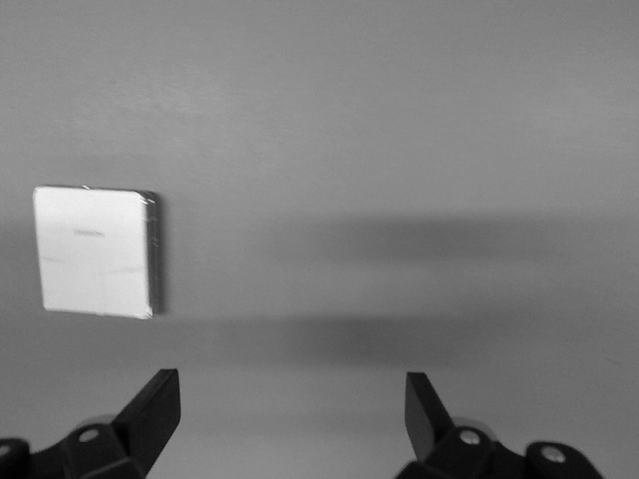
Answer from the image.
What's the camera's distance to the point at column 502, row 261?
It's roughly 10.4in from the lens.
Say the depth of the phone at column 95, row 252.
Somewhere near 10.0in.
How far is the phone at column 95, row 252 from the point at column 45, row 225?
The distance is about 1.5in.
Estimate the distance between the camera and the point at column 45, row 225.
It's about 10.0in away.
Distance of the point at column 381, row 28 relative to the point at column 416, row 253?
5.8in
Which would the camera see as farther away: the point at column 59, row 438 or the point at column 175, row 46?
I'd go with the point at column 59, row 438.
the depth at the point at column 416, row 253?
Estimated at 10.4in.
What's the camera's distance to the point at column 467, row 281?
Looks like 10.5in.
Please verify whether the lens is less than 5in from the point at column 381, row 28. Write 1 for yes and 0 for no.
0
